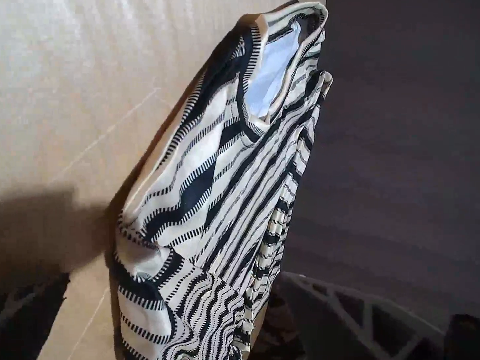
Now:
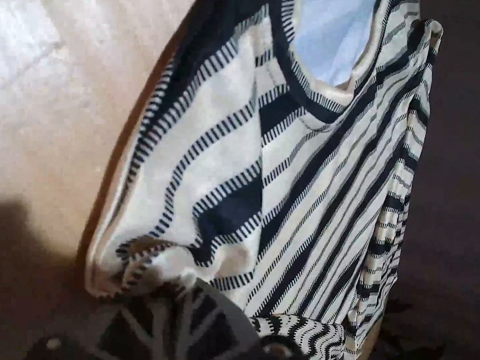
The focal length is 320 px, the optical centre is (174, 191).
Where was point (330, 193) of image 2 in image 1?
[246, 190]
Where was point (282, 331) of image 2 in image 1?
[213, 287]
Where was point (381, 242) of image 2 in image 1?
[271, 234]
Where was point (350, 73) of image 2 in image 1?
[268, 110]
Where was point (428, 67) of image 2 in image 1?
[317, 106]
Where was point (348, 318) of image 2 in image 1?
[246, 293]
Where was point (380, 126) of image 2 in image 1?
[279, 147]
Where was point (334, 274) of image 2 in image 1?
[242, 252]
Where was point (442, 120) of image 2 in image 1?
[322, 145]
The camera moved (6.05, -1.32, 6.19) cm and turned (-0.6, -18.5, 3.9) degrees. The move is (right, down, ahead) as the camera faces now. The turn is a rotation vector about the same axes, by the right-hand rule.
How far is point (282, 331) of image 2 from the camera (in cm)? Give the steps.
Match in image 1: (213, 287)
Lens distortion: too large to triangulate
Estimated depth ≈ 20.7 cm
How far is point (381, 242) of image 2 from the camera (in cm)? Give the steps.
Match in image 1: (271, 234)
Lens distortion: too large to triangulate
Estimated depth ≈ 36.7 cm
